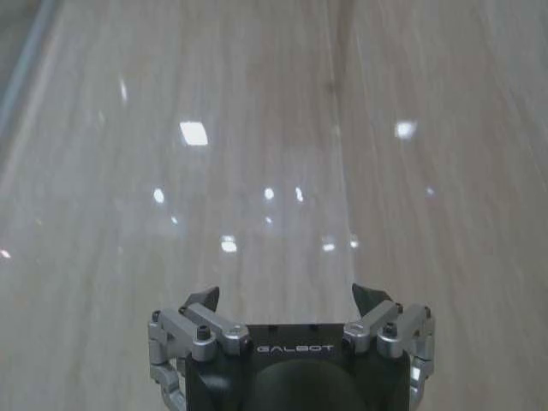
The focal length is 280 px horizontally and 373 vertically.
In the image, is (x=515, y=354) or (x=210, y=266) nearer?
(x=515, y=354)

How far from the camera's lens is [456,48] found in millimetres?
296

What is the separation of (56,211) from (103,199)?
12.7cm

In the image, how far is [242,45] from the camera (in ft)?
3.195

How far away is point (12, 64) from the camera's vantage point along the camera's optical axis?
92.1 cm

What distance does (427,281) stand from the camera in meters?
0.349

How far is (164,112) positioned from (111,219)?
0.296m

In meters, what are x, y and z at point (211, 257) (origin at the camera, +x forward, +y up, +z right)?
(0.723, -0.092, -0.172)

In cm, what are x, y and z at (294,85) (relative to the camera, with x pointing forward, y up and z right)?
(90.9, 30.5, 5.5)

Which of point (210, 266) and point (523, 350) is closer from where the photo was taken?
point (523, 350)

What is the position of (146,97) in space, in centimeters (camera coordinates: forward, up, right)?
(90.4, 27.6, -42.8)

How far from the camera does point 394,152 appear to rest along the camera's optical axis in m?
0.458

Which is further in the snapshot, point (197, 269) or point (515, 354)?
point (197, 269)

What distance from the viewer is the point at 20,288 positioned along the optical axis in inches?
27.55

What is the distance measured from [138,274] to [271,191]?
0.383 m

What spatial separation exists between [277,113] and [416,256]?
0.595 meters

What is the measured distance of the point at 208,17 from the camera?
103.0 centimetres

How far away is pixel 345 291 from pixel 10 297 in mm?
838

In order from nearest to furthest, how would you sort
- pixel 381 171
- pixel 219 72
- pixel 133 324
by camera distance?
1. pixel 381 171
2. pixel 133 324
3. pixel 219 72

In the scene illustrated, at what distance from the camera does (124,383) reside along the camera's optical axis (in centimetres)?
62.5

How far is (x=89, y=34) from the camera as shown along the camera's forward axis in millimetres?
1009

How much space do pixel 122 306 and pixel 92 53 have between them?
0.717 m

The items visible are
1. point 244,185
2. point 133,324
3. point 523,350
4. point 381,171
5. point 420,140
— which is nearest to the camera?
point 523,350
